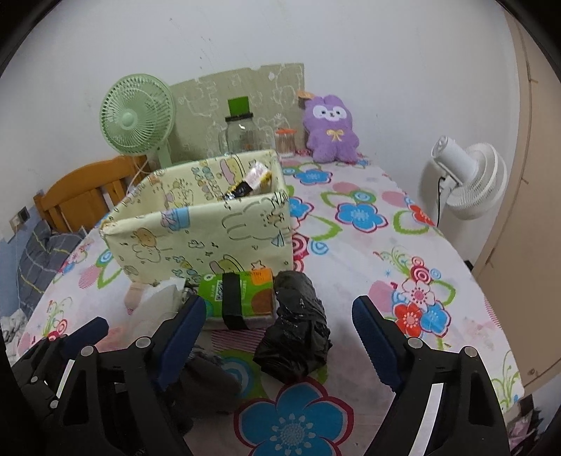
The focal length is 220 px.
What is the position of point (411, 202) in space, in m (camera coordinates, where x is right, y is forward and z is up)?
(0.239, 0.332, 0.068)

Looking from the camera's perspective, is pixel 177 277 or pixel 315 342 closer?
pixel 315 342

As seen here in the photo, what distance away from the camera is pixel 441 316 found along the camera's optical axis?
0.518 ft

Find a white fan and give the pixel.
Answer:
[466,179]

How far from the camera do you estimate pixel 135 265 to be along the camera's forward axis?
0.190 m

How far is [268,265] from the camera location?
0.682 ft

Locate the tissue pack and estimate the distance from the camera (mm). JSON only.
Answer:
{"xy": [238, 294], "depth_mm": 185}

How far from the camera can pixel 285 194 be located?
0.170 meters

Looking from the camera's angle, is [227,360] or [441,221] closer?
[227,360]

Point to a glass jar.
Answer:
(242, 133)

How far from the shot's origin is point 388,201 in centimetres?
33.5

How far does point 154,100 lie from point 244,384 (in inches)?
20.74

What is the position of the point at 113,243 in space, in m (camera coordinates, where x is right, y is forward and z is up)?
(-0.165, 0.170, -0.003)

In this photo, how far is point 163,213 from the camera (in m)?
0.163

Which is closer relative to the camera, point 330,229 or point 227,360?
point 227,360

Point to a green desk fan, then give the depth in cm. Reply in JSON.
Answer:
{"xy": [135, 119], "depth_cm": 34.7}

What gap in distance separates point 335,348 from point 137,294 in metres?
0.209

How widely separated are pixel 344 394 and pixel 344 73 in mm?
709

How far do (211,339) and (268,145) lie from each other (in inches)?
23.14

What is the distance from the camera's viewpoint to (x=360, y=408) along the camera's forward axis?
11.3 cm

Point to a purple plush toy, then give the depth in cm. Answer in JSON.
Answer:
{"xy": [331, 129], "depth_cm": 47.2}

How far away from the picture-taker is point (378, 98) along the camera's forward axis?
511 mm

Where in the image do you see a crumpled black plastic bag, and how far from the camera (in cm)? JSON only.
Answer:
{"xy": [298, 330], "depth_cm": 14.0}
